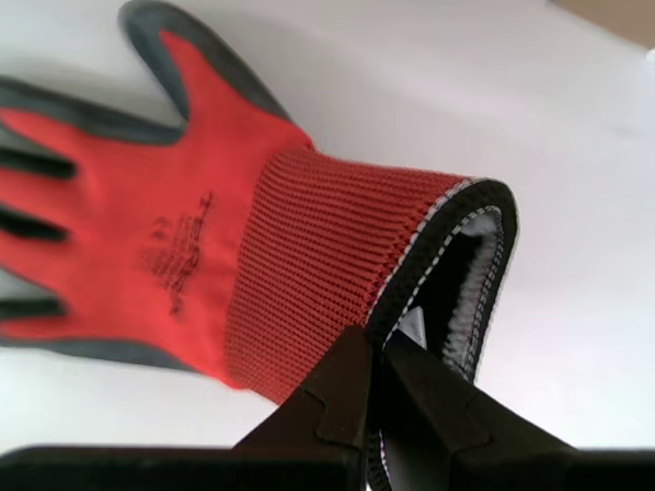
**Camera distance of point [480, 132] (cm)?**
Approximately 19.9 cm

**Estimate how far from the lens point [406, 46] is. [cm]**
Approximately 19.7 cm

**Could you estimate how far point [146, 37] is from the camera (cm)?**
Approximately 18.2 cm

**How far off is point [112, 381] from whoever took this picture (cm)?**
Approximately 20.8 cm

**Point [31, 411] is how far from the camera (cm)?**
Approximately 20.8 cm

